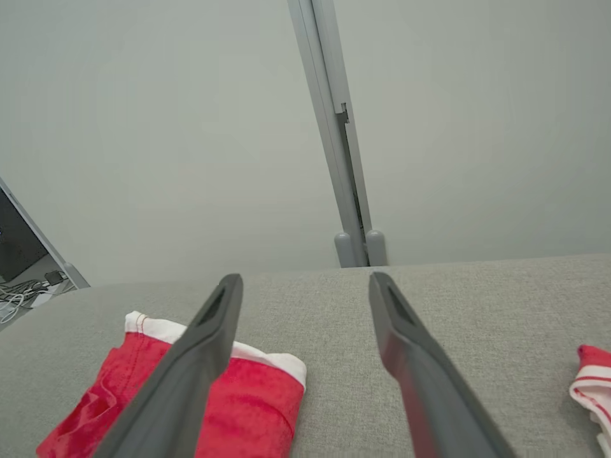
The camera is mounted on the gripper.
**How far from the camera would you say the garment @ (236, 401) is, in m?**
0.199 m

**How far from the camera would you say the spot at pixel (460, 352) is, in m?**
0.232 m

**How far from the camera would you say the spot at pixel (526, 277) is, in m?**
0.295 m

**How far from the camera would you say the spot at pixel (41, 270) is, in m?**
1.688 m

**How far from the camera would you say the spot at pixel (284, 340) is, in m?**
0.287 m

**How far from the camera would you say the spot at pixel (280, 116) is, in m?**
0.621 m

